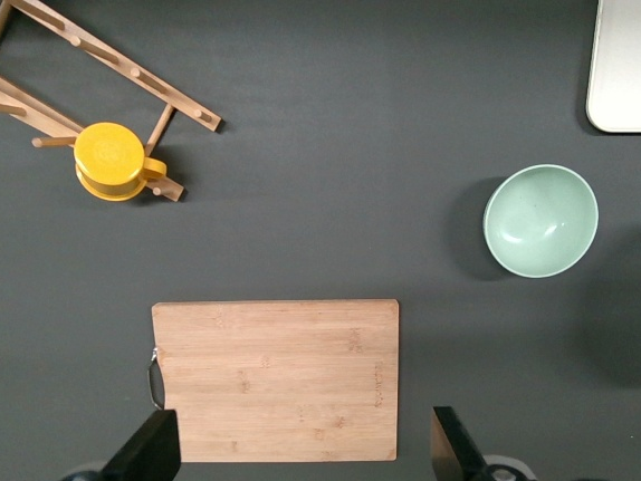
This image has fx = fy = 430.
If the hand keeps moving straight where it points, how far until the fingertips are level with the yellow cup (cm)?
29.7 cm.

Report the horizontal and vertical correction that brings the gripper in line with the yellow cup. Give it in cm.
Left 22.0 cm; up 14.6 cm.

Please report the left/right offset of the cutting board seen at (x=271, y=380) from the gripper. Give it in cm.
Left 7.5 cm.

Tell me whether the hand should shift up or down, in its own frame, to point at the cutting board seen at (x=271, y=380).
Down.

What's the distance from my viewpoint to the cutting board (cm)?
59.3 cm.

